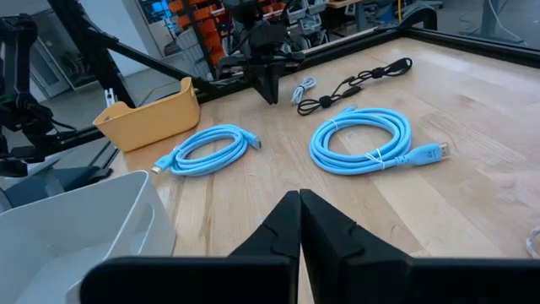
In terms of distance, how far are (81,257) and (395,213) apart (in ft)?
1.164

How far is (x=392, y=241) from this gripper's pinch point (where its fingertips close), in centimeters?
16.0

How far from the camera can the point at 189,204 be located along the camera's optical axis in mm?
355

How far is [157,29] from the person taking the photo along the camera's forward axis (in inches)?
169.19

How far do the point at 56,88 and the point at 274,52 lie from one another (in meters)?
6.171

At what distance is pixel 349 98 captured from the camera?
0.478m

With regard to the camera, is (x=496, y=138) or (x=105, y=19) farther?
(x=105, y=19)

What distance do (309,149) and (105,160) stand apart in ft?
1.551

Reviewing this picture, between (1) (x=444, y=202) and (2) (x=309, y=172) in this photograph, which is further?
(2) (x=309, y=172)

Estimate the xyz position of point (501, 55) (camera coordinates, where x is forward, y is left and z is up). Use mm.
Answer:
(430, -368, 157)

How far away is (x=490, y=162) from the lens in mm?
267

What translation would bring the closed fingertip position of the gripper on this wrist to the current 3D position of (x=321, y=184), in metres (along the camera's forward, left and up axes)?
(0.205, -0.048, -0.017)

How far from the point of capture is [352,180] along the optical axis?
0.305m

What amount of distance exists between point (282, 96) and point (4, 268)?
19.25 inches

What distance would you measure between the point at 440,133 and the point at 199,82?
0.542 meters

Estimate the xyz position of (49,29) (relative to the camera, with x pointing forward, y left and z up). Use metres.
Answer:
(4.605, 3.799, 2.115)

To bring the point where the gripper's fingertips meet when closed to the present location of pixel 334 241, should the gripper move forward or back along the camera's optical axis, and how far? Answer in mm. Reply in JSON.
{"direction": "back", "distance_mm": 45}

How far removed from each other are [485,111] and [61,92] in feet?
21.535

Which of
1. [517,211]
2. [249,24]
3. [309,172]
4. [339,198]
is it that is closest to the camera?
[517,211]

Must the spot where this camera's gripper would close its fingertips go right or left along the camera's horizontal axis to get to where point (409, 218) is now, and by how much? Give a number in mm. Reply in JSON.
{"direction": "right", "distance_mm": 113}

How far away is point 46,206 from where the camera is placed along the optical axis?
0.998 feet

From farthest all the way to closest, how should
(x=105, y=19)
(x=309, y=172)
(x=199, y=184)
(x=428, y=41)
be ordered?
(x=105, y=19) → (x=428, y=41) → (x=199, y=184) → (x=309, y=172)

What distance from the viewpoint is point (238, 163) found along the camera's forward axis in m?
0.405

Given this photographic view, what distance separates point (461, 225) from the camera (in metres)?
0.221

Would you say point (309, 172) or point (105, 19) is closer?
point (309, 172)

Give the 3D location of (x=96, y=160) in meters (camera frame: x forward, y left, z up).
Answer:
(0.596, 0.385, -0.016)

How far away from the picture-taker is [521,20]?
2.570m
